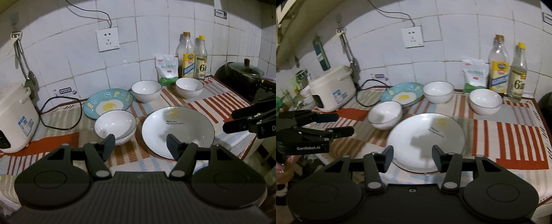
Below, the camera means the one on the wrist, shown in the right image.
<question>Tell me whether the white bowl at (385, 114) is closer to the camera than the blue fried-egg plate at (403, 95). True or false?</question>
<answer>True.</answer>
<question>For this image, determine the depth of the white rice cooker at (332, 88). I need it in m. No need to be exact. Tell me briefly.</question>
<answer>The camera is separated from the white rice cooker at (332, 88) by 0.55 meters.</answer>
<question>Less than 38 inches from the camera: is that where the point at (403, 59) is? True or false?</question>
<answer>True.</answer>
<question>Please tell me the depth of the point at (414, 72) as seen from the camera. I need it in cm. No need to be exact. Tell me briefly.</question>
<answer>From the lens, the point at (414, 72) is about 58 centimeters away.</answer>
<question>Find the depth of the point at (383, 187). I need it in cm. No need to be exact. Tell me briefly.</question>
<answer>The camera is separated from the point at (383, 187) by 6 centimeters.</answer>
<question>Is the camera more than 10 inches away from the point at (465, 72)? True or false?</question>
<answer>True.</answer>
